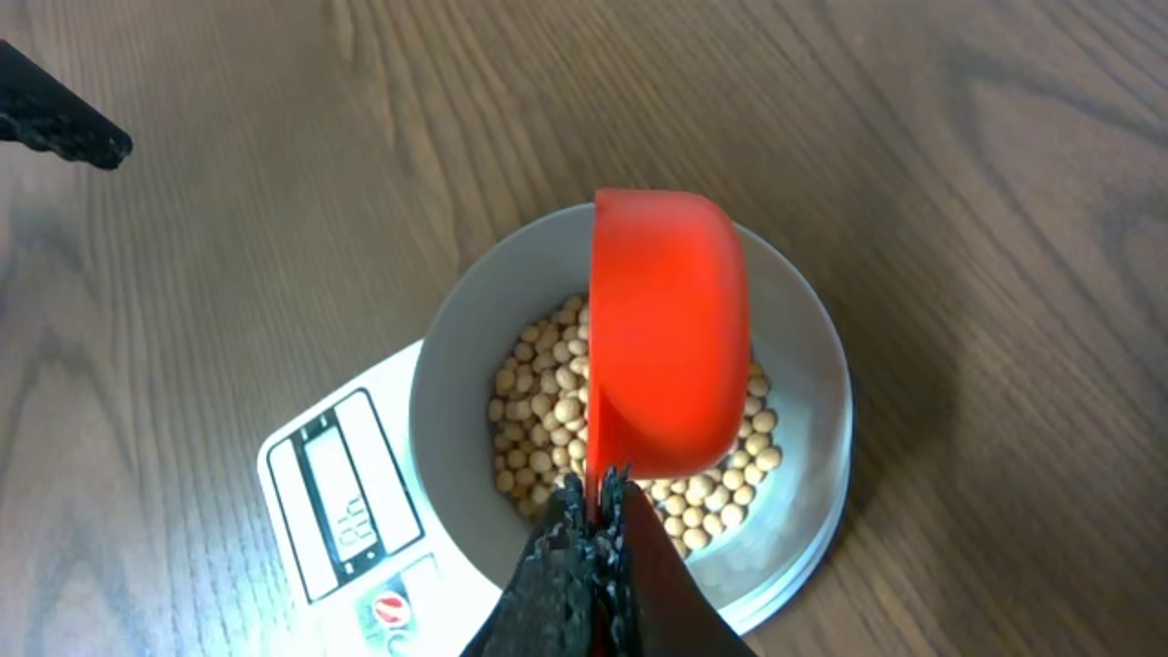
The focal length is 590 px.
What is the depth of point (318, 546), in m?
0.231
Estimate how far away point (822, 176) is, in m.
0.263
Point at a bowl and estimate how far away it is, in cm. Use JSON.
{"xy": [752, 566], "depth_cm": 15.1}
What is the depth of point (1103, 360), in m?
0.216
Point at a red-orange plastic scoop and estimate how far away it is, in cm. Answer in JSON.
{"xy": [670, 322], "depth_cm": 10.6}
